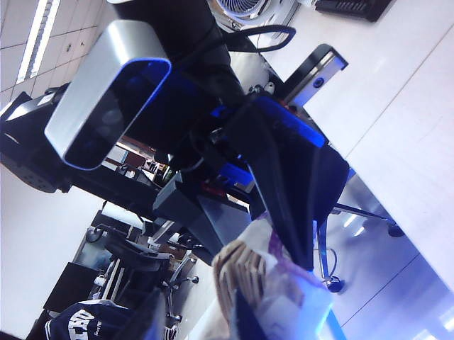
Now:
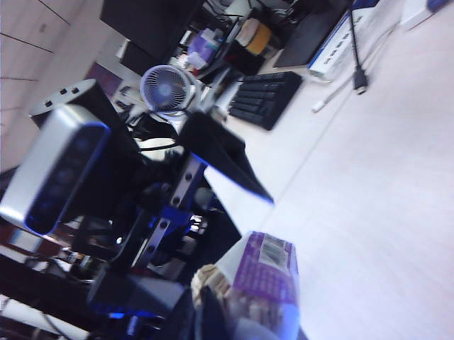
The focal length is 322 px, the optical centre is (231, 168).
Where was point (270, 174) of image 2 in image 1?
[375, 75]
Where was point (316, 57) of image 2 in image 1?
out of view
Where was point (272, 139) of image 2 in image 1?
[378, 34]
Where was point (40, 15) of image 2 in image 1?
out of view
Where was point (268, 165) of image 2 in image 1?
[372, 64]
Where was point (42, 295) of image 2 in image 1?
[138, 199]
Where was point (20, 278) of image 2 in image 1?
[117, 183]
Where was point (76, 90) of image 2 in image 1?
out of view
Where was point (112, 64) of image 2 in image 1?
out of view
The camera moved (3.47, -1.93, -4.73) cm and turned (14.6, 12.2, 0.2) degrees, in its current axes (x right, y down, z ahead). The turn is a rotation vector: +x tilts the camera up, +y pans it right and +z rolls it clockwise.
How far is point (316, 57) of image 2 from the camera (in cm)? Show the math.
Same point in image 1: out of view, so can't triangulate
Depth ≈ 64.4 cm
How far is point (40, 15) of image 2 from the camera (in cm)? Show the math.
Same point in image 1: out of view, so can't triangulate
Depth ≈ 439.1 cm
